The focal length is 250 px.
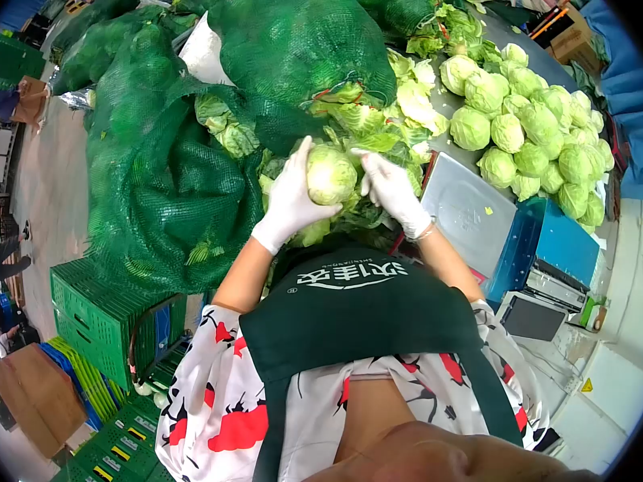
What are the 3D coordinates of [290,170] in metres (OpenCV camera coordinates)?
(-0.048, -0.111, 0.380)

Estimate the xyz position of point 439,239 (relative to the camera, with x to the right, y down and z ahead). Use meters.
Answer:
(0.189, -0.002, 0.366)

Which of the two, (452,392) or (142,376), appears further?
(142,376)

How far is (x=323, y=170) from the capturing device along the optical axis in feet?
1.24

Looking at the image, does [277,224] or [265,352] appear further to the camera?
[277,224]

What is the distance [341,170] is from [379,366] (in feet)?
0.94

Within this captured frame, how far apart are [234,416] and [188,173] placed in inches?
18.66

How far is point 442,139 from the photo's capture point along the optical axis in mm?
621

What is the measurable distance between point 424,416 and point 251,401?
15.2cm

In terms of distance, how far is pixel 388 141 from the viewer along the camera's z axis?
418 millimetres

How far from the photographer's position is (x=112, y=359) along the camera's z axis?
649mm

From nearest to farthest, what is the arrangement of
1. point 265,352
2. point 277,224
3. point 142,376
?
point 265,352
point 277,224
point 142,376

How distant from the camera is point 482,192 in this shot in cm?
52.6

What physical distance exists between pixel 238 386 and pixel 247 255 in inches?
8.60

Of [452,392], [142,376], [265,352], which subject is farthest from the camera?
[142,376]

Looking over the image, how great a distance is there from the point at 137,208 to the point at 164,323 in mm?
925

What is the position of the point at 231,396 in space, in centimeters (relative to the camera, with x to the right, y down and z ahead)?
(-8.0, 14.4, 18.4)

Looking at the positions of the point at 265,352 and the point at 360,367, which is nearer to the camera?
the point at 360,367

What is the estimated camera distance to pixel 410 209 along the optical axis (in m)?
0.36

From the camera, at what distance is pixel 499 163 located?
52.5 centimetres

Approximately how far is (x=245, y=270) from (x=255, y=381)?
19.7 centimetres

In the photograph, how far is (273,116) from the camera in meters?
0.43

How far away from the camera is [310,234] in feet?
1.96
